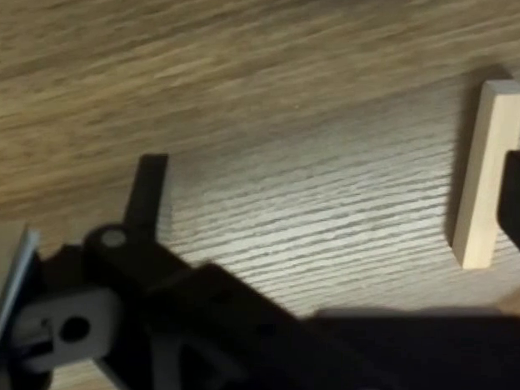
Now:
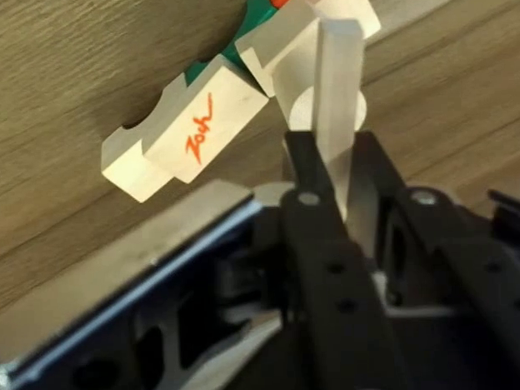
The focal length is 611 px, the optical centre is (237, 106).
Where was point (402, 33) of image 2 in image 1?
out of view
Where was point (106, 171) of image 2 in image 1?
out of view
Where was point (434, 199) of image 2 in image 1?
on the gripper
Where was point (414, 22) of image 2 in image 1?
out of view
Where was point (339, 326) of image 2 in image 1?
on the gripper
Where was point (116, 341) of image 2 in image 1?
on the gripper
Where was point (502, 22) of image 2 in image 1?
out of view
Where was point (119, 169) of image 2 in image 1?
out of view
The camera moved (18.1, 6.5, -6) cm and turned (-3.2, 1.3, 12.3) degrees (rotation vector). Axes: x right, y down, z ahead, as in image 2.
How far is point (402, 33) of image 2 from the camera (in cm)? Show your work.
Same point in image 1: out of view, so can't triangulate
Depth by eye: about 32.7 cm
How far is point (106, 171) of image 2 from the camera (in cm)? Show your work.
Same point in image 1: out of view, so can't triangulate
Depth by eye: about 30.7 cm
